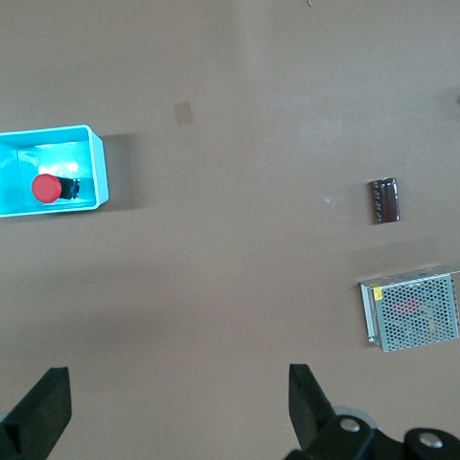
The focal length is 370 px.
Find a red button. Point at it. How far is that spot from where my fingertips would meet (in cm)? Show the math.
Where the fingertips would meet: at (181, 374), depth ≈ 16.4 cm
Red button: at (45, 184), depth ≈ 47.6 cm
Forward = object depth − fingertip depth = 47.6 − 16.4 = 31.2 cm
Right of the fingertips ≈ -19.5 cm
Down from the fingertips ≈ -12.6 cm
Straight-line distance = √(forward² + right² + down²) = √(31.2² + (-19.5)² + (-12.6)²) = 38.9 cm
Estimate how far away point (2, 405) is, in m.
0.605
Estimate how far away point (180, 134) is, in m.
0.542
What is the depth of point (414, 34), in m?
0.515
